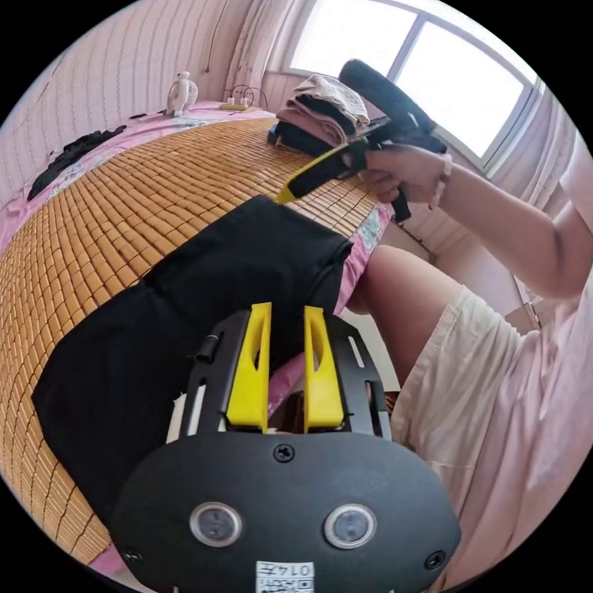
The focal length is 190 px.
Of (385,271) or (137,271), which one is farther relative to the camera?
(385,271)

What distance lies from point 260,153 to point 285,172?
0.576ft

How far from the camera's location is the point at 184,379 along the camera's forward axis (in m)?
0.202

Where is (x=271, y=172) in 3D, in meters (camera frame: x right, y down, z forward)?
(-0.076, -0.397, 0.532)

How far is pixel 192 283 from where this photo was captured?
10.37 inches

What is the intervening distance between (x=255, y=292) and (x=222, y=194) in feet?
1.022

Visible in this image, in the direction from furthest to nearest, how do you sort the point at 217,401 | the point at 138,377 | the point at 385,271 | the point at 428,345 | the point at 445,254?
the point at 445,254
the point at 385,271
the point at 428,345
the point at 138,377
the point at 217,401

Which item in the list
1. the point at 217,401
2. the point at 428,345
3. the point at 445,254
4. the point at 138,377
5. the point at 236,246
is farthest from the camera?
the point at 445,254

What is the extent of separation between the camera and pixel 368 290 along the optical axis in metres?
0.466

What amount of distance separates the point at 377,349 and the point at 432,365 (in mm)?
936

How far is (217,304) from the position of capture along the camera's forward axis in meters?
0.263

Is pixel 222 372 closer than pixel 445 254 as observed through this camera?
Yes

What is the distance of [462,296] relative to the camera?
0.861 ft

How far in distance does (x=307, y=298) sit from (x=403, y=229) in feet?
7.010

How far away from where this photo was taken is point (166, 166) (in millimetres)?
449

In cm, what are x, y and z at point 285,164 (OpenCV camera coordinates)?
(-3.7, -47.0, 58.7)

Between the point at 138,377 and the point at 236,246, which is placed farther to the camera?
the point at 236,246

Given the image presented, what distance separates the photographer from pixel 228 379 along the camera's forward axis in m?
0.070

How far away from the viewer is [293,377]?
289 millimetres

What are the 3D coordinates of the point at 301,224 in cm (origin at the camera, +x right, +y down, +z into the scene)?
(1.1, -15.4, 39.3)

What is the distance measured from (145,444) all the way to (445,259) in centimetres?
225.4

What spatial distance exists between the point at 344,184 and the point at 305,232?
38.4cm

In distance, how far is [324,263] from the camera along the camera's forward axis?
1.158 feet
